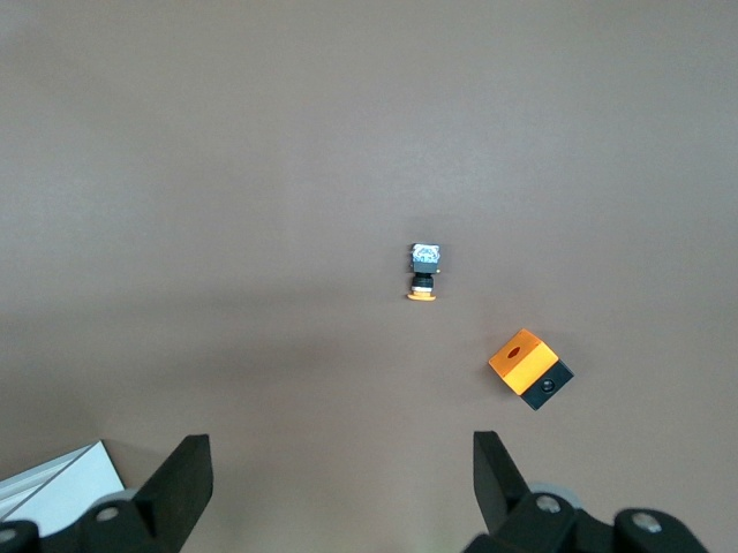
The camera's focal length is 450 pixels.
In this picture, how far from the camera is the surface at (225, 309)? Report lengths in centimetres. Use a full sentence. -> Along the camera's viewing axis, the surface at (225, 309) is 63.8 cm out.
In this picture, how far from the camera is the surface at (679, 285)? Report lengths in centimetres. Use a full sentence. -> Along the camera's viewing axis, the surface at (679, 285) is 63.5 cm out.
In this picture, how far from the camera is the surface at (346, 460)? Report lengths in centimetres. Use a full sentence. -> Along the camera's viewing axis, the surface at (346, 460) is 66.9 cm out.
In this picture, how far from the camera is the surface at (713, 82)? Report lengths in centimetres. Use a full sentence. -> Along the camera's viewing axis, the surface at (713, 82) is 59.8 cm out.
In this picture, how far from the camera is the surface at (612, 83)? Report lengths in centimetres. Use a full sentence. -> Along the camera's viewing axis, the surface at (612, 83) is 59.8 cm out.
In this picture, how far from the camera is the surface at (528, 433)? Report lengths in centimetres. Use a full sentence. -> Along the camera's viewing axis, the surface at (528, 433) is 66.4 cm out.
